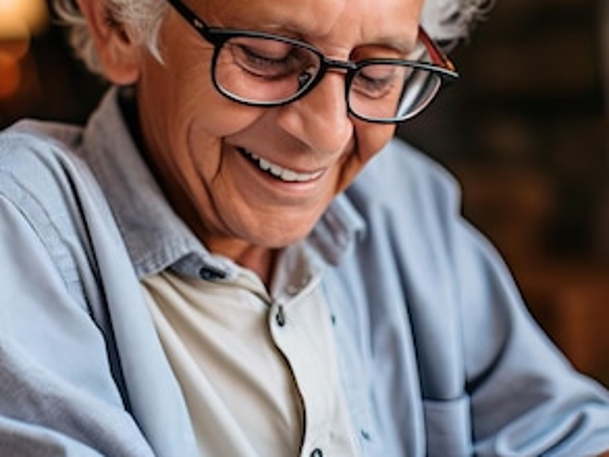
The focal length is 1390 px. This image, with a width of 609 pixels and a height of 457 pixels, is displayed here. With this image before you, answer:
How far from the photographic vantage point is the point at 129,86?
1099 millimetres

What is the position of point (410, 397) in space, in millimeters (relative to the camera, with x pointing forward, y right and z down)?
(1123, 85, 135)

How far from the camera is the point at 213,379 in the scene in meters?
1.04

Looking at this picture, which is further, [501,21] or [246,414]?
[501,21]

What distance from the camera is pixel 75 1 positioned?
1135mm

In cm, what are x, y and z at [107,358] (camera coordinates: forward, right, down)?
(91, -13, 8)

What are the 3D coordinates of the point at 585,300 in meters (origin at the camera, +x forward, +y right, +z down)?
(2.88, 0.58, 0.15)

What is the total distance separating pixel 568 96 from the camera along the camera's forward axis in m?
4.62

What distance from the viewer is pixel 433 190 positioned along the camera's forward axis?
121 cm

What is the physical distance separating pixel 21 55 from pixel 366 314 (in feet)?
15.6

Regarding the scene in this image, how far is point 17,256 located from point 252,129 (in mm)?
196

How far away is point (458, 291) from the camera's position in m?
1.19

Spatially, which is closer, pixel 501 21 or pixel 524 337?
pixel 524 337

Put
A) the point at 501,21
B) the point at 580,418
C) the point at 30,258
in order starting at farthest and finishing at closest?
the point at 501,21 → the point at 580,418 → the point at 30,258

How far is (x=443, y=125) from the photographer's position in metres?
4.82

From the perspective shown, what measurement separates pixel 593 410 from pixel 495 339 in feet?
0.33

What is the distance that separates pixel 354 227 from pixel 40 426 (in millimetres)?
373

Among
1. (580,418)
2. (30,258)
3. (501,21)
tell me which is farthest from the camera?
(501,21)

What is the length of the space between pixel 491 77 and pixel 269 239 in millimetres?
3906

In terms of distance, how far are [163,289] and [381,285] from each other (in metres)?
0.21

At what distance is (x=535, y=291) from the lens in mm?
2942

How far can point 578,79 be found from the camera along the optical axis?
457 cm

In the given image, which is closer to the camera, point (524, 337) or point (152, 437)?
point (152, 437)
